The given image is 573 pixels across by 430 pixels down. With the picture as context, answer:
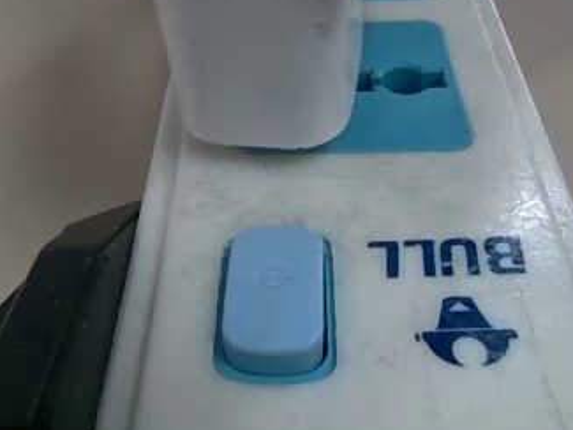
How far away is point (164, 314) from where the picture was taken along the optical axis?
0.079 metres

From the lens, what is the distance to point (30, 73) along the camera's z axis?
16.3 cm

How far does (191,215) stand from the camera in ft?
0.297

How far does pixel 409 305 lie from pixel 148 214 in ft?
0.118

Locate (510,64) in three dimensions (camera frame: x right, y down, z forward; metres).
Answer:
(0.036, -0.024, 0.111)

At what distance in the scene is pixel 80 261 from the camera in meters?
0.081

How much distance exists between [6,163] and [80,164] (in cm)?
1.6

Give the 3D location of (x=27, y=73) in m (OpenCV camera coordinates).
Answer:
(-0.062, -0.034, 0.163)

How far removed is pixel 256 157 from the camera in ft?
0.320

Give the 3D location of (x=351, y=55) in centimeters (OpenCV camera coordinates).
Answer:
(0.9, -2.1, 9.1)

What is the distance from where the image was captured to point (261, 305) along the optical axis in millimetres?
76

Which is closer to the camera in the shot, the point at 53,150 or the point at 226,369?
the point at 226,369

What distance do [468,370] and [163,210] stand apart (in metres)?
0.043

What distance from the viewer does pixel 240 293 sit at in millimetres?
77

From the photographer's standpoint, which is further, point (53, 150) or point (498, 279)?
point (53, 150)

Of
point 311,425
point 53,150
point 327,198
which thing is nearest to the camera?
point 311,425

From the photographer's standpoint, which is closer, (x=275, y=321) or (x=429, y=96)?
(x=275, y=321)

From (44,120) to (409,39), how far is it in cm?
8.2

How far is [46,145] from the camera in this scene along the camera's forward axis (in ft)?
0.476

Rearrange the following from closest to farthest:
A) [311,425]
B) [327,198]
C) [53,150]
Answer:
1. [311,425]
2. [327,198]
3. [53,150]

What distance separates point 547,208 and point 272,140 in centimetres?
3.6

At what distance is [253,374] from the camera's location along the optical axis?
0.074 metres

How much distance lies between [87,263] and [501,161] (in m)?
0.056
